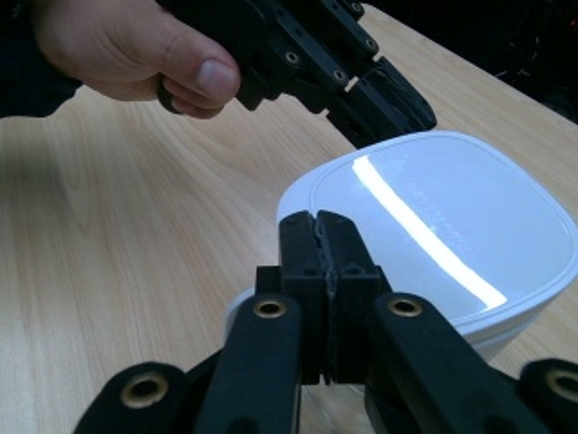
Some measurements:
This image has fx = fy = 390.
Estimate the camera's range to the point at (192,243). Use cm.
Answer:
25.9cm
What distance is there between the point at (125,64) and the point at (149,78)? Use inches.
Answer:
0.6in
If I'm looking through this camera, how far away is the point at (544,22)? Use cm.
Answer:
168.6cm
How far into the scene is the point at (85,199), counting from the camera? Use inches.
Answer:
10.9in
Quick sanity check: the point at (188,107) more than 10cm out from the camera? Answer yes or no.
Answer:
yes
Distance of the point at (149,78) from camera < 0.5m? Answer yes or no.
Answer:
yes
